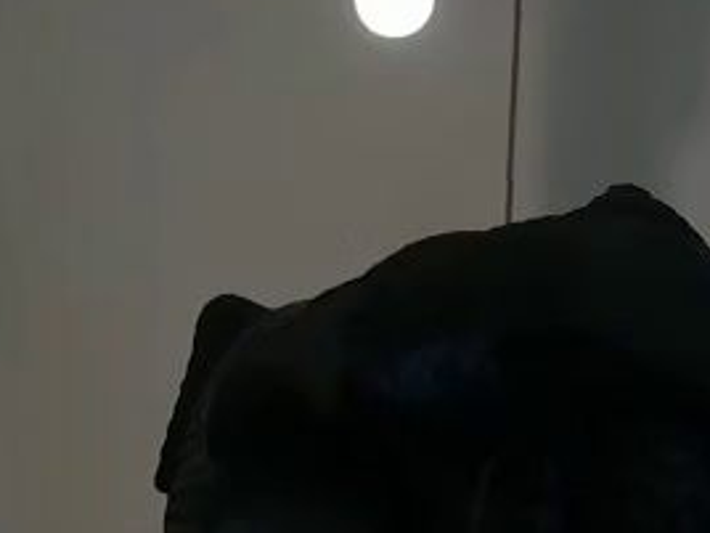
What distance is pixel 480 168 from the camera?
647 millimetres

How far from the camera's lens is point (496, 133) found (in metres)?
0.65

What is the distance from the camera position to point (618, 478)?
0.295 ft

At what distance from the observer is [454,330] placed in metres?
0.10

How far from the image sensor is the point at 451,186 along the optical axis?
0.65m

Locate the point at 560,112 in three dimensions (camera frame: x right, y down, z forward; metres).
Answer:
(0.123, -0.092, 0.641)

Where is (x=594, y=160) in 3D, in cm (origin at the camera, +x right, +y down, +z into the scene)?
(14.4, -6.4, 64.0)

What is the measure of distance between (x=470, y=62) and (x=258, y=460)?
555 mm

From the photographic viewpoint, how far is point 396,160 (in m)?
0.65

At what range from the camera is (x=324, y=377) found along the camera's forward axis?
0.10 meters

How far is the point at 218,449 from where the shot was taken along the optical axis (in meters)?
0.12
